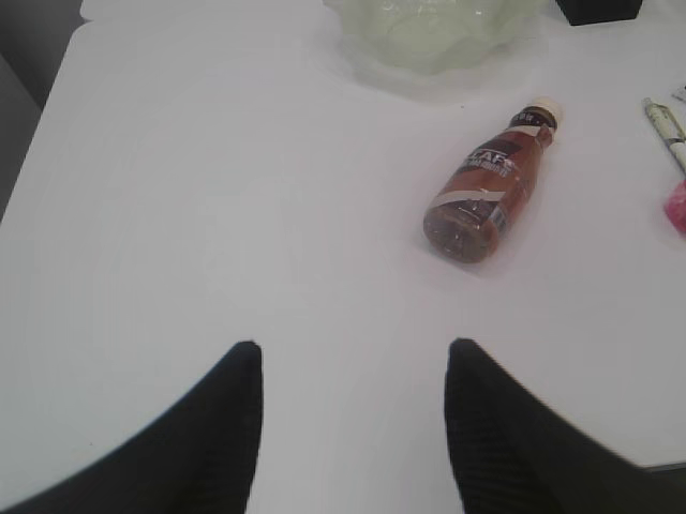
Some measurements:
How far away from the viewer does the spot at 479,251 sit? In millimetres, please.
About 380 mm.
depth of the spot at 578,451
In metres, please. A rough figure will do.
About 0.08 m.
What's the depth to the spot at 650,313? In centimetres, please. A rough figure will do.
About 37 cm.
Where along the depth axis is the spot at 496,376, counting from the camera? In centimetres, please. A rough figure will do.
About 10 cm.
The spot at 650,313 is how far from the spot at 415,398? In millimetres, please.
About 177 mm.
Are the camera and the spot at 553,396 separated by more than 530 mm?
No.
